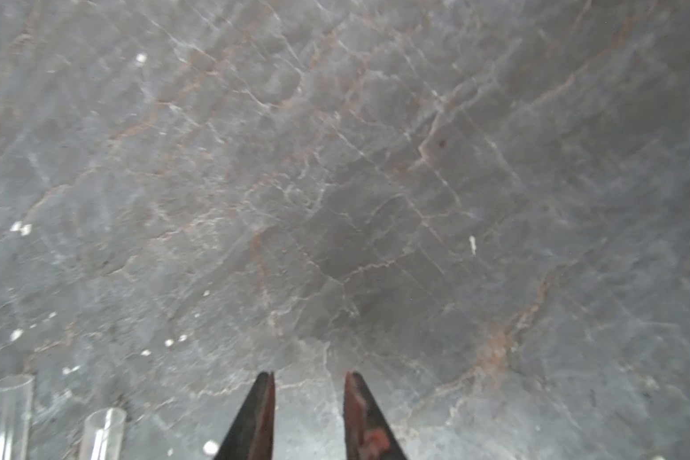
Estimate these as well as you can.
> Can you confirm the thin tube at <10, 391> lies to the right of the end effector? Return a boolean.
false
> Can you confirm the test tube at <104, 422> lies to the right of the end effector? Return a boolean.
false
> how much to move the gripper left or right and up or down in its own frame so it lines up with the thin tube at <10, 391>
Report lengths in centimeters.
left by 15.6, down by 5.6
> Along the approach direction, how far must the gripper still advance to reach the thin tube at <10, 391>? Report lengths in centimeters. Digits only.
3.5
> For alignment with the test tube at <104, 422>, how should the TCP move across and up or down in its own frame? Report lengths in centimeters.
left by 9.8, down by 5.6
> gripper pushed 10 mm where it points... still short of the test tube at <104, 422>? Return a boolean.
true
